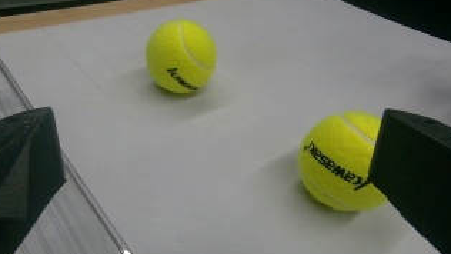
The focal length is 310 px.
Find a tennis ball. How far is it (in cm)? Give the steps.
Position in the image: (338, 141)
Opposite edges: (337, 114), (344, 210)
Size in the image = sqrt((344 - 337)^2 + (210 - 114)^2) = 96 px
True size ≈ 6.2 cm
Distance from the camera = focal length * true size / size in the image = 310 * 6.2 / 96 = 20.0 cm
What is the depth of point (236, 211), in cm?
20.8
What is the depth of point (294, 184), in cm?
23.1
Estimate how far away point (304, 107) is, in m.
0.310
